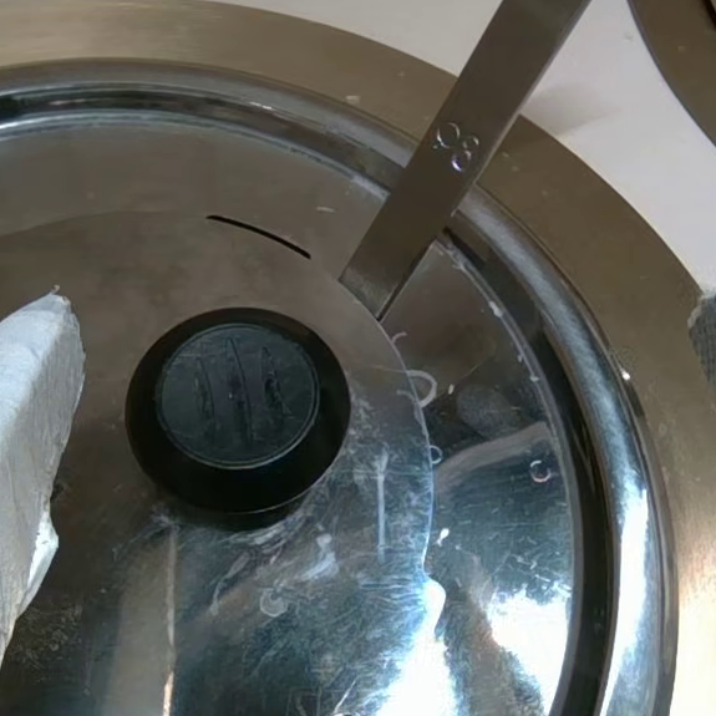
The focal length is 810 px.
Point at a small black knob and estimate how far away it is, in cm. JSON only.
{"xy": [238, 401], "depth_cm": 16.1}
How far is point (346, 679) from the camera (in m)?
0.158
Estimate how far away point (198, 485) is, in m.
0.159
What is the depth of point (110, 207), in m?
0.207
